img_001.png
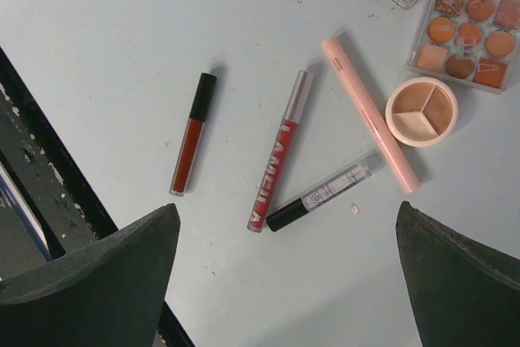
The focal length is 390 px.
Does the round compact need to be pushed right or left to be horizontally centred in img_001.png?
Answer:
Left.
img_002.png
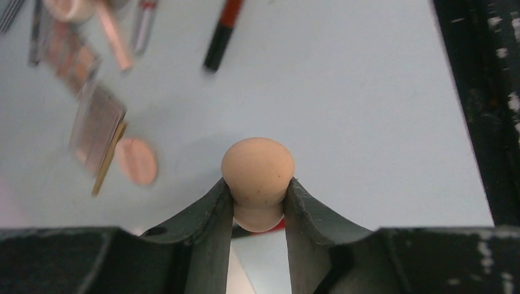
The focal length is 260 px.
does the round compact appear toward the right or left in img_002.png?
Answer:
Left.
